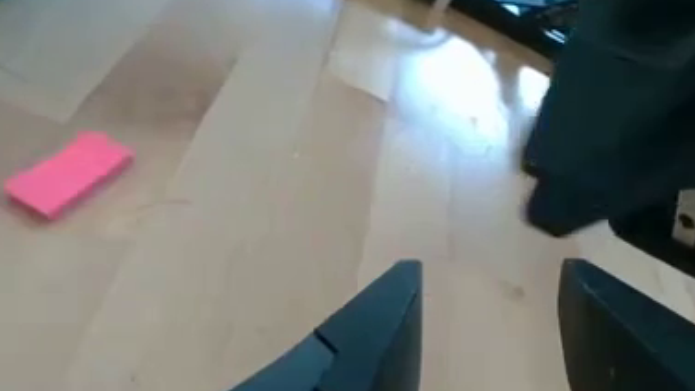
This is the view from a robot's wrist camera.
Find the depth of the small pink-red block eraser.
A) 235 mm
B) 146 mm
A)

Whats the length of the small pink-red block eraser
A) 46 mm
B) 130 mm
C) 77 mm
A)

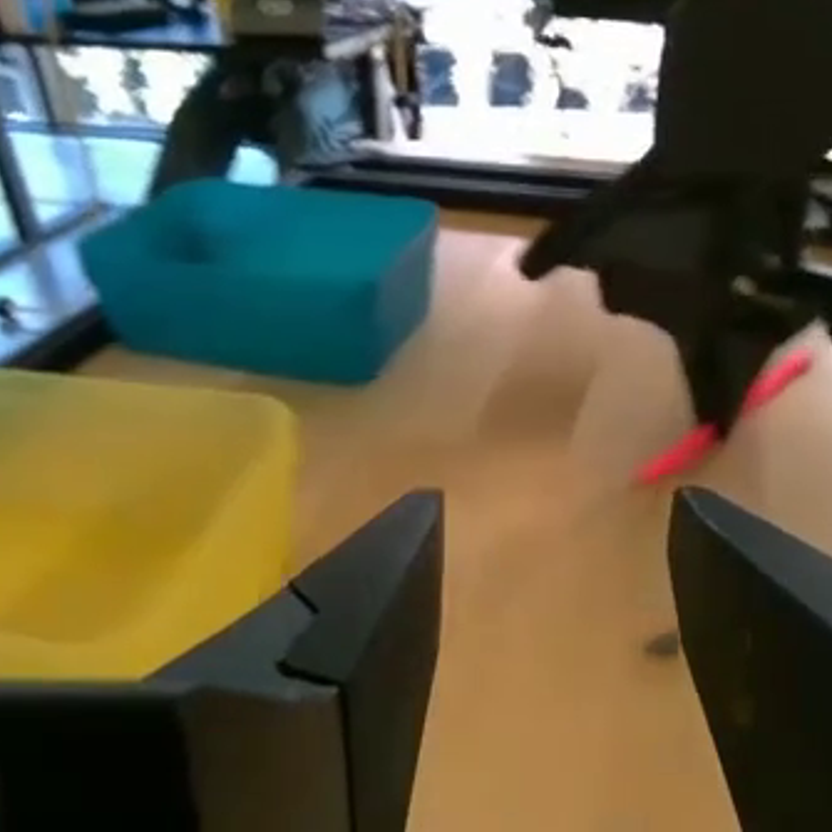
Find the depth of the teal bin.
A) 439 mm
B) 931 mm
A)

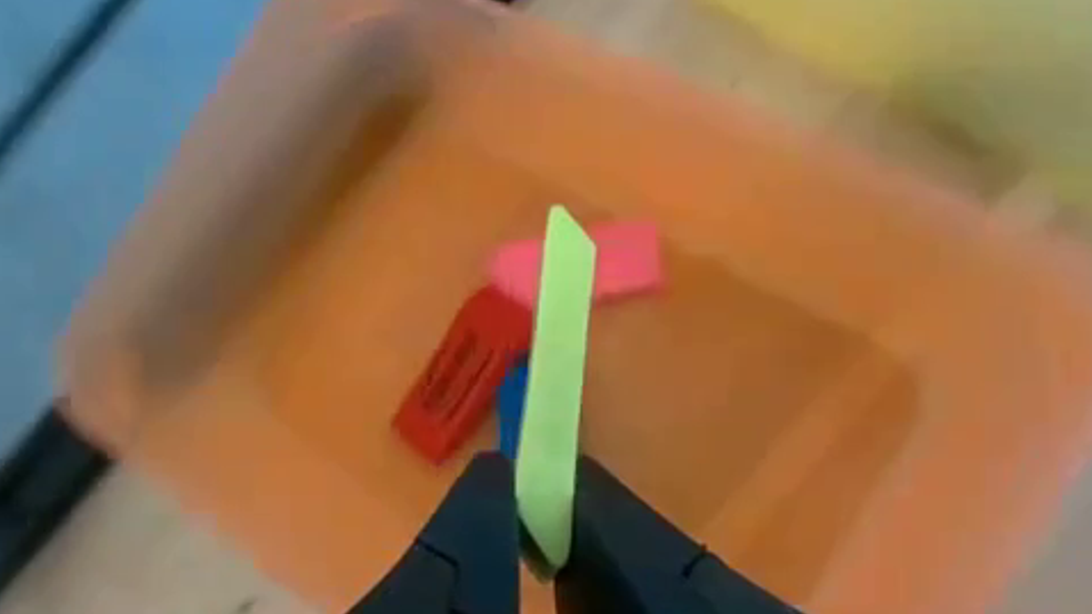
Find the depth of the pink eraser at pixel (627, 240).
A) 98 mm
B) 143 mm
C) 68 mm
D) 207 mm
D)

